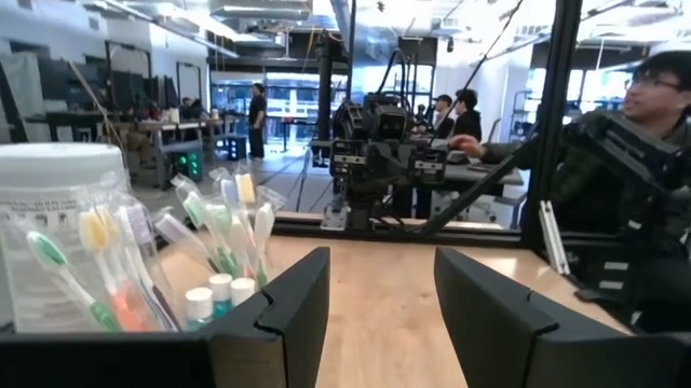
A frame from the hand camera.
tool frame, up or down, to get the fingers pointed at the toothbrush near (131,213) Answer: Down.
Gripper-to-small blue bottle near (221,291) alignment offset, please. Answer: Left by 12.5 centimeters / down by 13.3 centimeters.
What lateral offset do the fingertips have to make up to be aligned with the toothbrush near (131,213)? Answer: Left by 17.5 centimeters.
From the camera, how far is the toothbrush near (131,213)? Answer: 26.2 centimeters.
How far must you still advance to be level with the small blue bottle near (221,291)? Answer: 17.0 centimeters.
